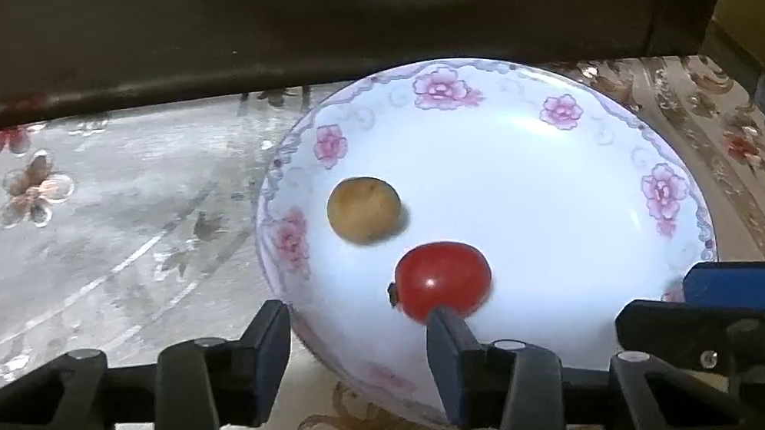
grip width for the small tan-brown round fruit at (x=363, y=208) (millimetres):
28
the small tan-brown round fruit at (x=363, y=208) depth (from camera) (millimetres):
214
more remote of the plate at (x=622, y=141) and the cherry tomato at (x=443, y=280):
plate
